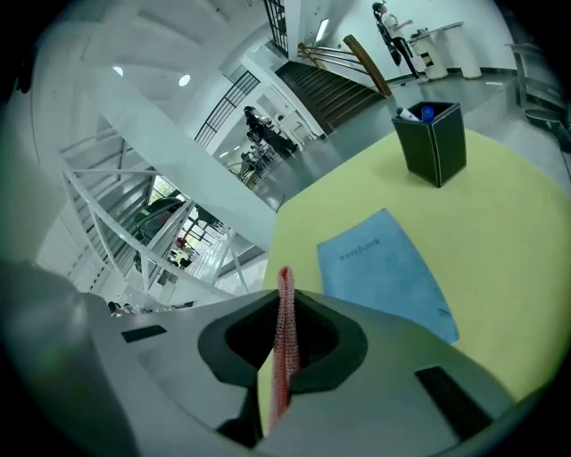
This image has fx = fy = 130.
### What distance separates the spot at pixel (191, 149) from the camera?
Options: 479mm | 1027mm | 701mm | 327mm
701mm

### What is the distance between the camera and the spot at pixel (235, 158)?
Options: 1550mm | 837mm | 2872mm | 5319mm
5319mm

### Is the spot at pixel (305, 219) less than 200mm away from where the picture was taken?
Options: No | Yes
No

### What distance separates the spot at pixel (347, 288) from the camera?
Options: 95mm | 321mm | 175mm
175mm

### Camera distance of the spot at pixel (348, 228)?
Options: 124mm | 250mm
250mm

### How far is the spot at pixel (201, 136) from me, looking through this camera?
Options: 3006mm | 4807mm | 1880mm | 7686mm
4807mm

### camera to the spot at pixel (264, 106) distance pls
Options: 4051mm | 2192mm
4051mm

